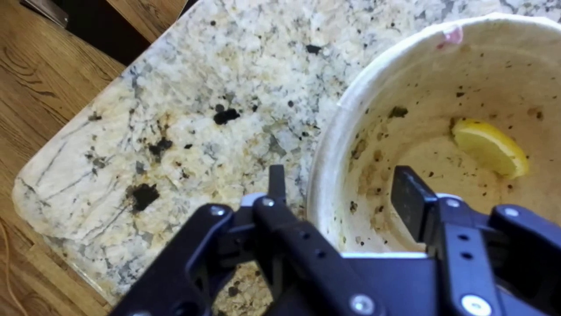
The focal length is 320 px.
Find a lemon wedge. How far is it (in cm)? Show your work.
Position in the image: (491, 147)
Opposite edges: (454, 122), (525, 173)
Apparent span = sqrt((525 - 454)^2 + (173 - 122)^2) = 87 px
Actual span: about 5.6 cm
Depth = focal length * actual span / apparent span = 320 * 5.6 / 87 = 20.6 cm
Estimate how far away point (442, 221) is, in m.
0.11
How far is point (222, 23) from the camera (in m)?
0.22
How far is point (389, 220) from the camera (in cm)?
22.5
